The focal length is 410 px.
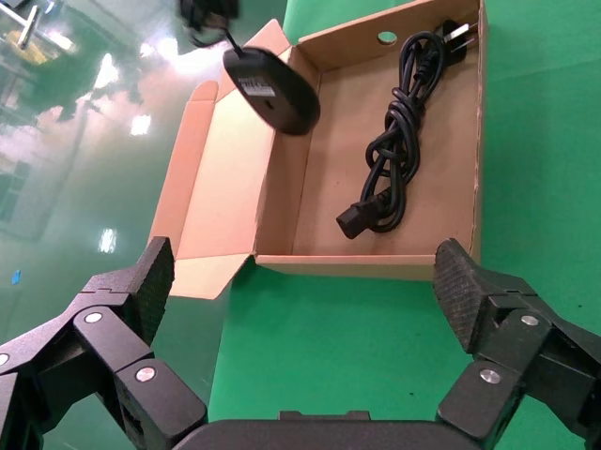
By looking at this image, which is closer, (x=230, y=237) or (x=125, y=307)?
(x=125, y=307)

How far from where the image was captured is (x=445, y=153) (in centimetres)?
35.8

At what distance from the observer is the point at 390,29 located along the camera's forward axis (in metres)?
0.399

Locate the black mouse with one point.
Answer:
(271,89)

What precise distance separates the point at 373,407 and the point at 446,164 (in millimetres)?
209

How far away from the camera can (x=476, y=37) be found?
0.371m

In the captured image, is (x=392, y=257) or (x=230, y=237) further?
(x=230, y=237)

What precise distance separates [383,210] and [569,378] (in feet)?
0.863

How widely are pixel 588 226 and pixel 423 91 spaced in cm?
17.6

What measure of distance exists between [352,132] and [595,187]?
207mm

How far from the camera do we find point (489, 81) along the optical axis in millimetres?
360

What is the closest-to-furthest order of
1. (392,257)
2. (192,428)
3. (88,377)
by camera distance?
(192,428) → (88,377) → (392,257)

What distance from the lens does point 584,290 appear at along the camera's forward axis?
279mm

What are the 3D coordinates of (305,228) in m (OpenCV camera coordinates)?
(0.004, 0.003, 0.409)

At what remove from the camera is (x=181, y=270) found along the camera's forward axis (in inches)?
18.33

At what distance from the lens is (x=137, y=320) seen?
0.118m

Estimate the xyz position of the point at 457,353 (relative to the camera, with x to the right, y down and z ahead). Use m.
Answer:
(0.115, 0.095, 0.305)

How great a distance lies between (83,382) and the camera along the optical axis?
10.0 cm
